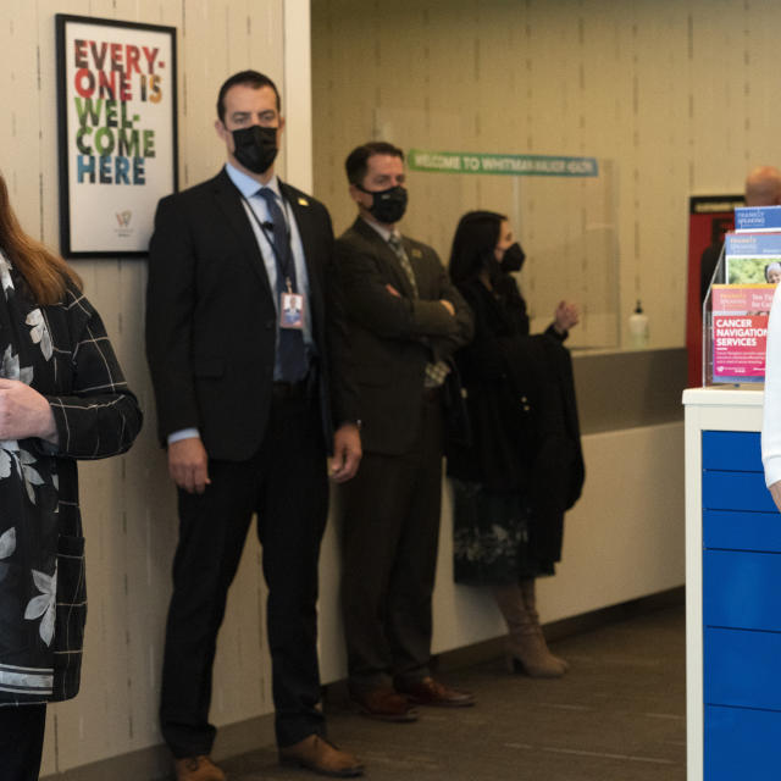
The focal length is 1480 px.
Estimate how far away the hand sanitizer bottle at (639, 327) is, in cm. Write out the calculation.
Edges: (637, 299), (640, 348)
Physical size ≈ 24.8 cm
Size in the image = √((640 − 637)² + (348 − 299)²) = 49 px
Depth = focal length × physical size / size in the image = 1480 × 24.8 / 49 = 749.1 cm
